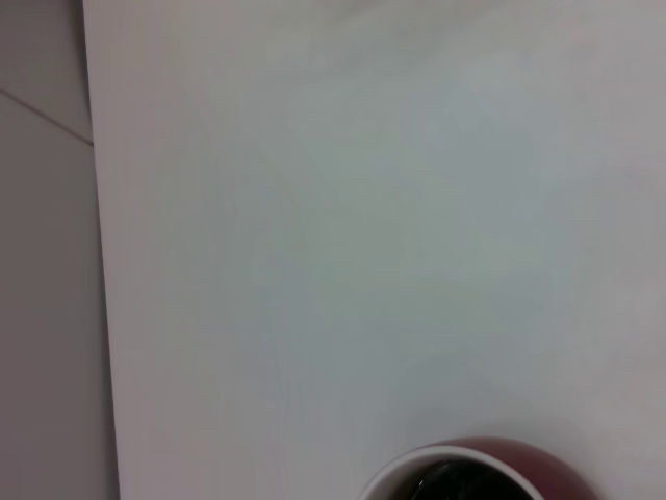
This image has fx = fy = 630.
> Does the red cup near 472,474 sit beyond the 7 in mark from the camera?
yes
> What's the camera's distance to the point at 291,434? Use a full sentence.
The distance between the lens and the point at 291,434 is 13.9 in.
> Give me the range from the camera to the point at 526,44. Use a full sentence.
The point at 526,44 appears at a camera distance of 13.9 in.
